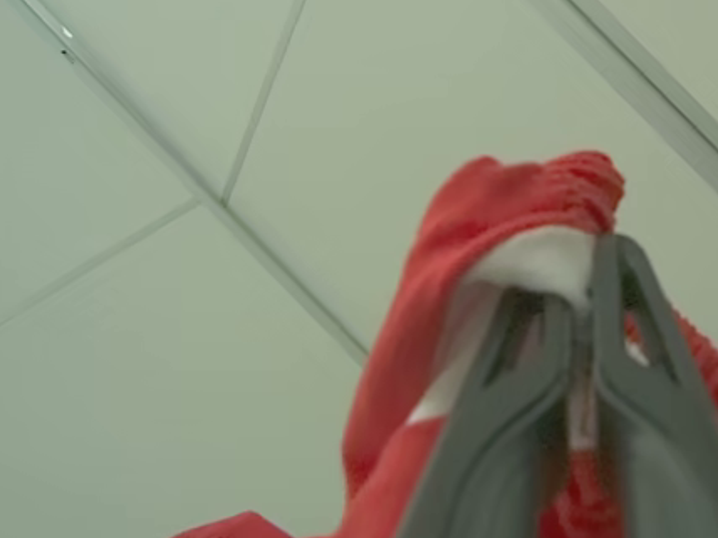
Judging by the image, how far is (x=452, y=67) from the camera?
3.282ft

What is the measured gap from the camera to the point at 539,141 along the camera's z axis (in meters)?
0.98

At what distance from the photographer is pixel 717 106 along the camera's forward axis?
0.80 m

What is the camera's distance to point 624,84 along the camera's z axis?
0.86 meters

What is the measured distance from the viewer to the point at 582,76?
0.90 metres

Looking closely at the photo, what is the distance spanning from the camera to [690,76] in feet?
2.64
